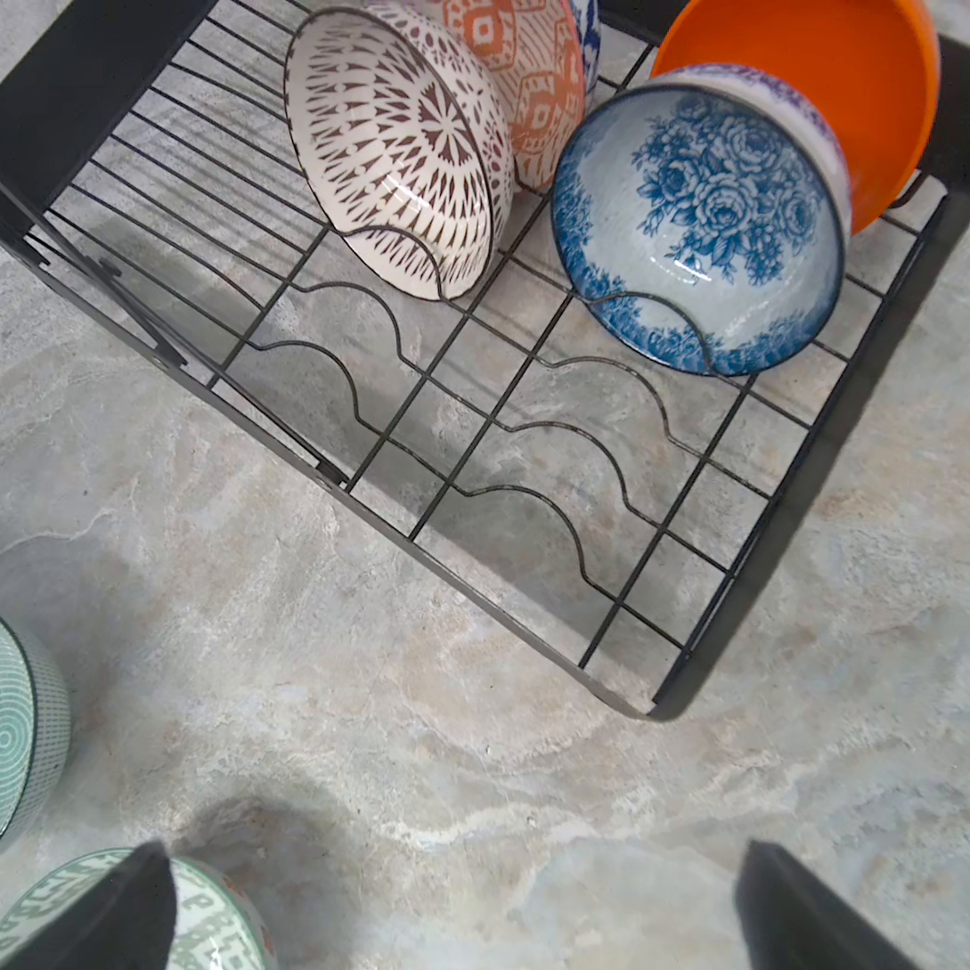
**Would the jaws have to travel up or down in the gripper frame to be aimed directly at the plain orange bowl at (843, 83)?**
You'd move up.

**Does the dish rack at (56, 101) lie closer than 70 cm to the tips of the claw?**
yes

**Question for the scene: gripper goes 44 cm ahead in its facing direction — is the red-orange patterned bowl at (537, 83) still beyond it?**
no

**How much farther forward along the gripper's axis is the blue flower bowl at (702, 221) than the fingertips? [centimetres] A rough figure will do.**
Roughly 24 cm ahead of the tips.

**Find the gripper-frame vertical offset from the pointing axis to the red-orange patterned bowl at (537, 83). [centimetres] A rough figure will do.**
Move the gripper 14 cm up.

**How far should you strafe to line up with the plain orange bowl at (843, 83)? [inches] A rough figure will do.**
Something like 6 in right.

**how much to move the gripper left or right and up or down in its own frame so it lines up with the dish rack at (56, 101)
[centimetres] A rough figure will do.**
Shift 21 cm left and 14 cm up.

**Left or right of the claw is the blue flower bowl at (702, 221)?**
From what I can see, right.

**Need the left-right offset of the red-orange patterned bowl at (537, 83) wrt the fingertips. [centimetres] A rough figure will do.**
My estimate is 4 cm right.

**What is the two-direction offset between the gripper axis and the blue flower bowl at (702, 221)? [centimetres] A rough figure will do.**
It's 11 cm right and 8 cm up.

